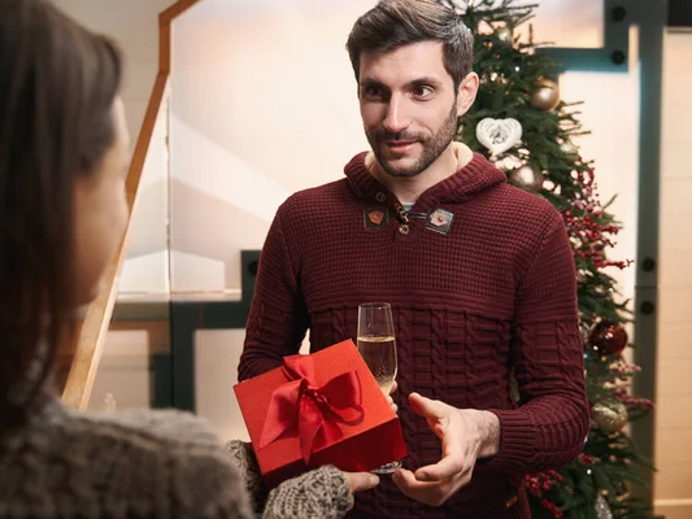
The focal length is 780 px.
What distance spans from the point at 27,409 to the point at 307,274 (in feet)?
3.38

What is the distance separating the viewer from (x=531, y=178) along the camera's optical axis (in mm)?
2666

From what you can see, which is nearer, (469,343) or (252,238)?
(469,343)

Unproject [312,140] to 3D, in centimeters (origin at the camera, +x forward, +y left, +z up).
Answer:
(377, 16, 58)

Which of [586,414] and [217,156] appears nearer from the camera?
[586,414]

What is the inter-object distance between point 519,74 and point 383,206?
4.60 ft

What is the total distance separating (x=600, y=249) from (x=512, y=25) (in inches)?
34.1

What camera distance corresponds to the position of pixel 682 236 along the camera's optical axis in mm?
3856

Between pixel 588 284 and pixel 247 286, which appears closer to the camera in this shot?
pixel 588 284

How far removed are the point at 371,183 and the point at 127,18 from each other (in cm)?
274

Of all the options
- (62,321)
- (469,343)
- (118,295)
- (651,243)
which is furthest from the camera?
(651,243)

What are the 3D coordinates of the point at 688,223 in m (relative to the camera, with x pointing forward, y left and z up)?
(3.86, -1.70, 0.18)

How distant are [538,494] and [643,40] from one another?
226 centimetres

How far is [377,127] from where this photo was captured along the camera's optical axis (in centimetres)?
156

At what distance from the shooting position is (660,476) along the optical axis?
12.8 feet

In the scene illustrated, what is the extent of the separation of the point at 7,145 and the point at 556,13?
3.50 meters

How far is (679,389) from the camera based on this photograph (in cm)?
391

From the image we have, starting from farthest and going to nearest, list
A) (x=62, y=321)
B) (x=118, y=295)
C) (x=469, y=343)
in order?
(x=118, y=295), (x=469, y=343), (x=62, y=321)

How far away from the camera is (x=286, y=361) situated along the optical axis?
1.32 metres

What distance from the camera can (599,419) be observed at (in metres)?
2.78

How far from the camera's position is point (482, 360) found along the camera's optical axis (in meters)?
1.52

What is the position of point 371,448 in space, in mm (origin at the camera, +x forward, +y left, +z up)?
(1246, -42, -304)

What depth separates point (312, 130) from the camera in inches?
148
